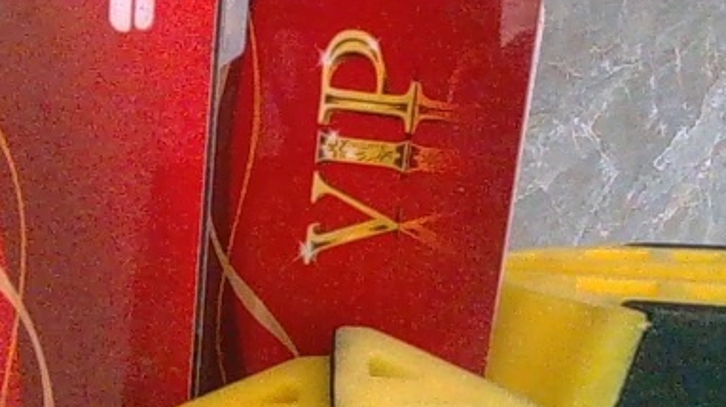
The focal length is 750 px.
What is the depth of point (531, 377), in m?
0.092
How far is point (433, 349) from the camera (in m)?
0.093
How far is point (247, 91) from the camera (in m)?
0.088
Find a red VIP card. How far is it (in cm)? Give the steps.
Location: (372, 122)
Edges: (216, 164), (512, 196)
Span in the image = √((512 − 216)² + (196 − 164)²) = 298 px
Real span ≈ 3.6 cm
Distance from the camera = focal length × real span / span in the image = 750 × 3.6 / 298 = 9.1 cm
